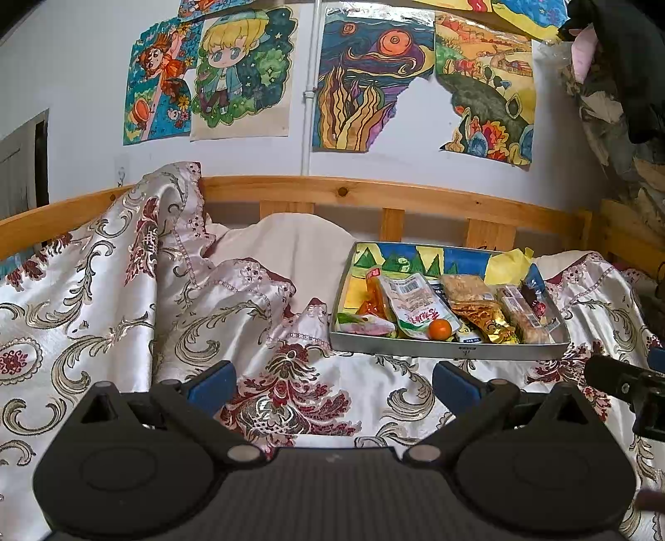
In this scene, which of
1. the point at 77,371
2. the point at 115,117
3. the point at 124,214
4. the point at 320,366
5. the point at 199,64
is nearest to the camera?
the point at 77,371

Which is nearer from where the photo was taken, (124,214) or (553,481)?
(553,481)

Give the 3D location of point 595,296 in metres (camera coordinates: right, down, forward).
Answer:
(0.461, 0.013, 0.398)

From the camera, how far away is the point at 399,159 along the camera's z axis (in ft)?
2.080

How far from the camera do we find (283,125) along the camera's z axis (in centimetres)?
62.5

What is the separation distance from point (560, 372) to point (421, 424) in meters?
0.221

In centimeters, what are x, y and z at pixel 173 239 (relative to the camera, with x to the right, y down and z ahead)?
(-27.6, -8.5, 47.4)

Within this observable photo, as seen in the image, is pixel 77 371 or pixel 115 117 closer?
pixel 77 371

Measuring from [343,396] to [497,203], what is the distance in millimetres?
517

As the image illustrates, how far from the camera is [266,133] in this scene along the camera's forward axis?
25.01 inches

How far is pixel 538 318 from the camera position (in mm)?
413

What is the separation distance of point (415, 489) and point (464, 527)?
13 mm

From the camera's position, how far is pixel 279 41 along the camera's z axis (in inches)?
21.34

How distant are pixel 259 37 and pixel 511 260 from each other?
2.488 ft

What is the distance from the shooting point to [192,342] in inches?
12.57

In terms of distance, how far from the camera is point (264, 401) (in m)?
0.297

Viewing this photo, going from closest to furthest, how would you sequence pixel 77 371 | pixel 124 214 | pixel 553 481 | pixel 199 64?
pixel 553 481 → pixel 77 371 → pixel 124 214 → pixel 199 64

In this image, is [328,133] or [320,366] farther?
[328,133]

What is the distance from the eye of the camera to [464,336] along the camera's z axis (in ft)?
1.326

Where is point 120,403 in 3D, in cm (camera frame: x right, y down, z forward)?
(-6.2, 3.3, 6.9)

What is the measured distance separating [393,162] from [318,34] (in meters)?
0.365

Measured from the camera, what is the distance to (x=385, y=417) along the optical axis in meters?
0.303

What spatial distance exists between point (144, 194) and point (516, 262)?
26.95 inches
